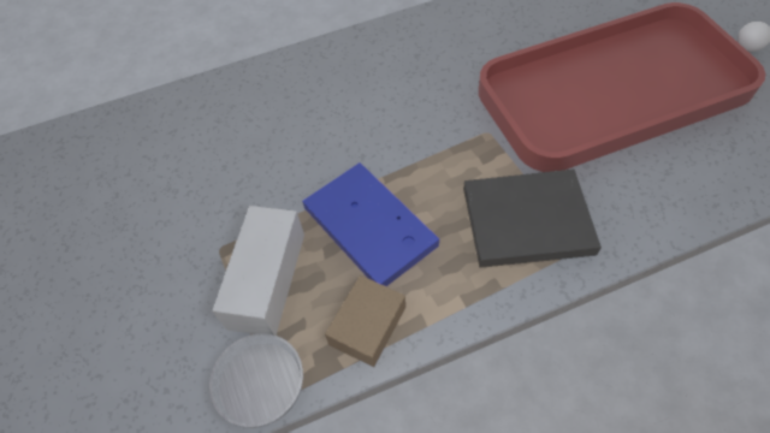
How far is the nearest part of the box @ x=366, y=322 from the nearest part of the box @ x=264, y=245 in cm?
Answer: Approximately 6.2 cm.
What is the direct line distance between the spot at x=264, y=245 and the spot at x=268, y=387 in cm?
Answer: Approximately 15.6 cm.
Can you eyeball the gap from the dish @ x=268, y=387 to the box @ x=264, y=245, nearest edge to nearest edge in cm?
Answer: Approximately 0.4 cm.
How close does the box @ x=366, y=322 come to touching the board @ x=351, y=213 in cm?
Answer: Approximately 0.5 cm.
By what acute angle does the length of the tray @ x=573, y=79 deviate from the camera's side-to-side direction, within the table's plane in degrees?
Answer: Approximately 21°.
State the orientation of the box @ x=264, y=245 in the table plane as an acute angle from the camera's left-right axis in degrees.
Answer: Approximately 80°.
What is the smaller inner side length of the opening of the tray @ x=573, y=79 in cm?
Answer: Approximately 18.2 cm.
